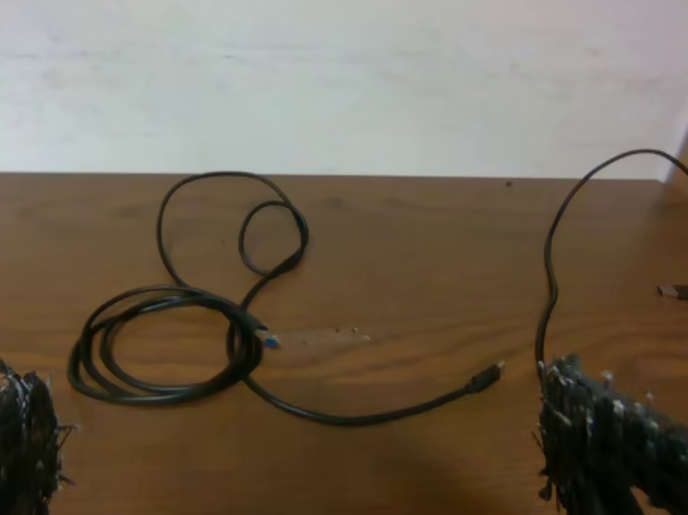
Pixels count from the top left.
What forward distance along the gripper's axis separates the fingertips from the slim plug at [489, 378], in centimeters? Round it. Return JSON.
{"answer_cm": 19}
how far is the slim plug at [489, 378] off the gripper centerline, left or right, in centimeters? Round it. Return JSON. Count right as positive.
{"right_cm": 13}
